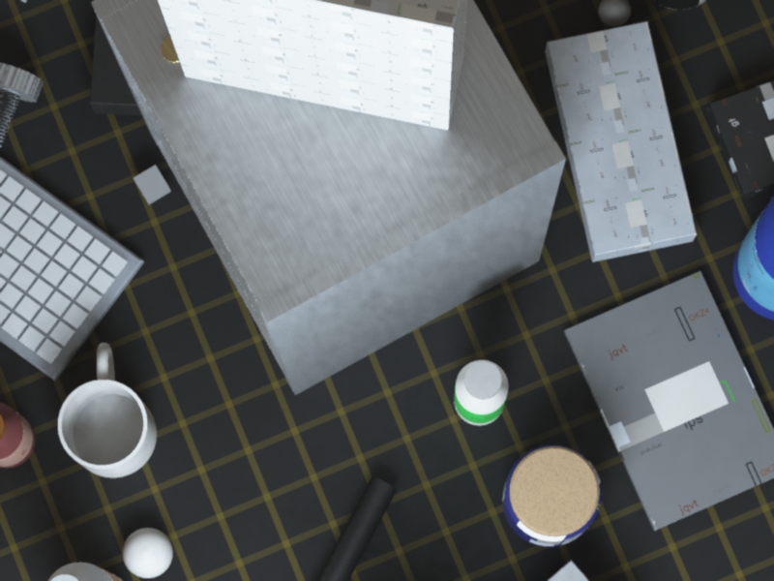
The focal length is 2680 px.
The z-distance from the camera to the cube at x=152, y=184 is 2.34 metres.
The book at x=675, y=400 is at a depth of 2.32 metres.
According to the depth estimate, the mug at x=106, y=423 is 2.33 metres from the camera.
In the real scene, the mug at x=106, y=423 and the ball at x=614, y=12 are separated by 0.57 metres, point to point.
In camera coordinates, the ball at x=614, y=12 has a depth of 2.36 metres.
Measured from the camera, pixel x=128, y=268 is 2.34 metres away.
